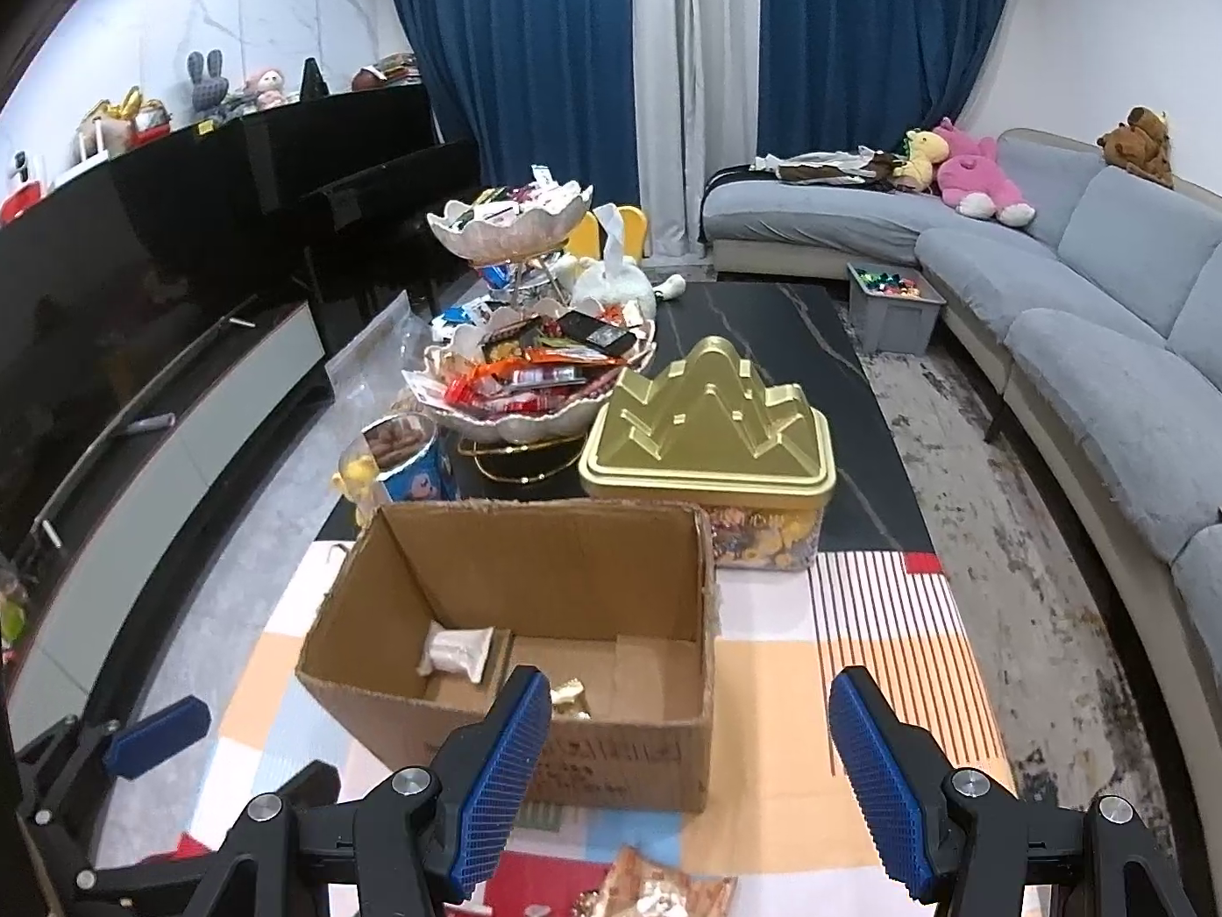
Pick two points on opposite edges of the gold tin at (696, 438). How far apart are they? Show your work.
True size ≈ 18.9 cm
Opposite edges: (613, 393), (824, 508)
Size in the image = √((824 − 613)² + (508 − 393)²) = 240 px
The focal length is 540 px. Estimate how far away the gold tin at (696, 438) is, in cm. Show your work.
Depth = focal length × true size ÷ size in the image = 540 × 18.9 ÷ 240 = 42.5 cm
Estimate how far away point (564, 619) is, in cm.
40.9
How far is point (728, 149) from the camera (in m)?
2.056
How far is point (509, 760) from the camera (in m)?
0.090
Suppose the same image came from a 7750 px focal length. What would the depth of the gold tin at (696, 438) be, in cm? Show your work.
Depth = focal length × true size ÷ size in the image = 7750 × 18.9 ÷ 240 = 610.3 cm
